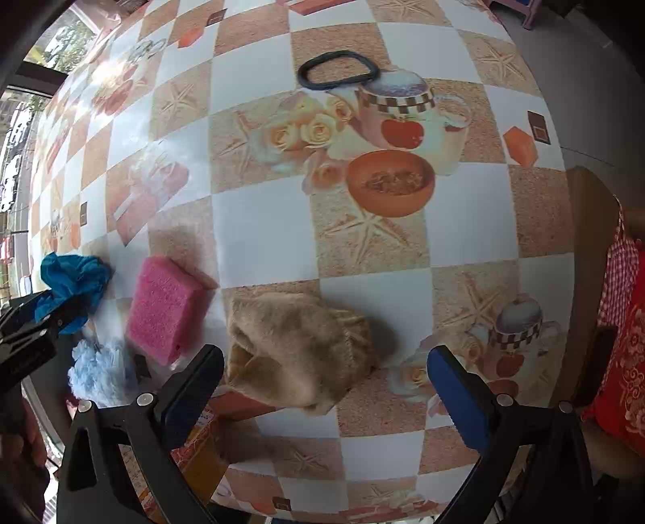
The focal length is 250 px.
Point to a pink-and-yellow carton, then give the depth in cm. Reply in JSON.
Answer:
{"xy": [198, 443], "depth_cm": 13.8}

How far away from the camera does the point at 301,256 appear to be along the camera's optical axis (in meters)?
0.146

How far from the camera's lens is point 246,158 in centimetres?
14.1

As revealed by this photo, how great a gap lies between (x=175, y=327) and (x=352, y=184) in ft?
0.474

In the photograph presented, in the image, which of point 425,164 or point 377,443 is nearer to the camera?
point 425,164

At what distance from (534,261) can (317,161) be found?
160 millimetres

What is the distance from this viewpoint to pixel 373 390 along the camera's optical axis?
154 mm

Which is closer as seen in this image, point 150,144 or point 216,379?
point 216,379

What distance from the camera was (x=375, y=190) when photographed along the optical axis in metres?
0.136

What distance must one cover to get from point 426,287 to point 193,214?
159 mm

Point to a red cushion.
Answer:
(621, 363)

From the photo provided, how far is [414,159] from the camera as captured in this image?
0.129 m

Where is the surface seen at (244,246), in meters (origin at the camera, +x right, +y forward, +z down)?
(-0.051, 0.150, -0.018)

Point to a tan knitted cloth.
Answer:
(298, 351)

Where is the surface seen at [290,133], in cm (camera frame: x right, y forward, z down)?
(-2.2, 13.6, -8.8)

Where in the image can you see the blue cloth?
(73, 282)

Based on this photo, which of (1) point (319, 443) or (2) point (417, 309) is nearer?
(2) point (417, 309)

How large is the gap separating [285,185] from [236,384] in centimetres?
11.5

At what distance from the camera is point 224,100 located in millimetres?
136

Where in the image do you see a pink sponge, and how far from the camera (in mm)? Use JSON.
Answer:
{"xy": [165, 310], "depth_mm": 141}

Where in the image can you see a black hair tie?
(339,71)

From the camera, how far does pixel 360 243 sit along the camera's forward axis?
0.141 metres

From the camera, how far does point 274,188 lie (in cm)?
14.2
